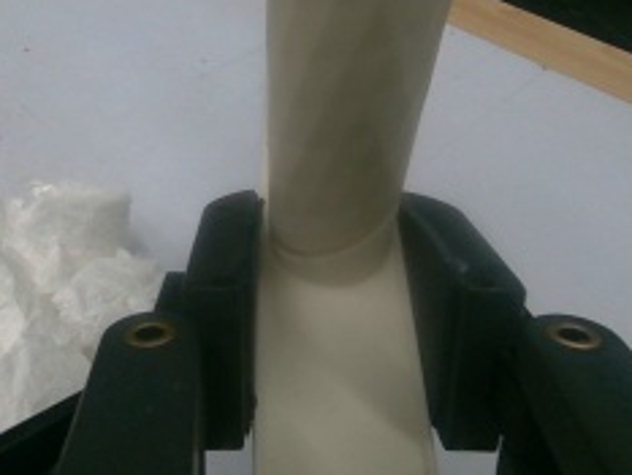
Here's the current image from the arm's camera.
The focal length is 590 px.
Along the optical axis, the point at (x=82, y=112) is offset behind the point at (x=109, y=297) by 78 millimetres.
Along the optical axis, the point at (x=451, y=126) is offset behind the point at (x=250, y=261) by 205 millimetres.
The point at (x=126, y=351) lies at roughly 68 millimetres from the camera.
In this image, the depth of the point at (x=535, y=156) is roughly 283 millimetres.
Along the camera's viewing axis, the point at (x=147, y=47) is 315 millimetres out.
